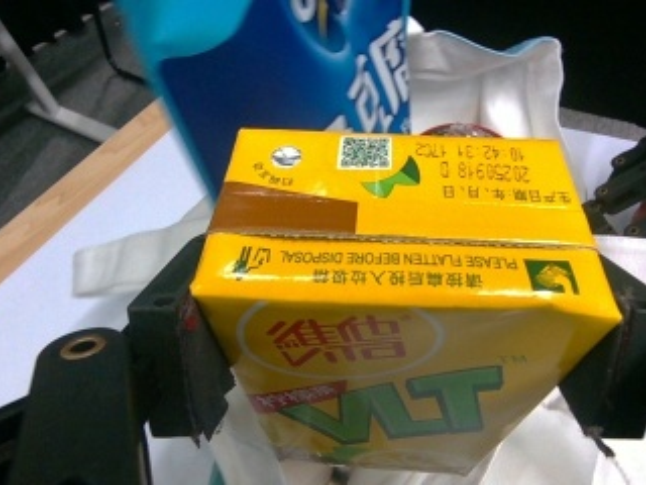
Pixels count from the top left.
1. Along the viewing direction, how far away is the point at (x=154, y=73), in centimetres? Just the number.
9.7
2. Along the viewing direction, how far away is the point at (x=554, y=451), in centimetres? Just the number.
18.1
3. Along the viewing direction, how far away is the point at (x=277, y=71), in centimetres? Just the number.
13.0
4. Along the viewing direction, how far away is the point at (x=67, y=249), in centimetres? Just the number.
35.4
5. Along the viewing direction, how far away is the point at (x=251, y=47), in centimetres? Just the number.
11.9
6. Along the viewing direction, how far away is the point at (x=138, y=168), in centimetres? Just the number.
40.5
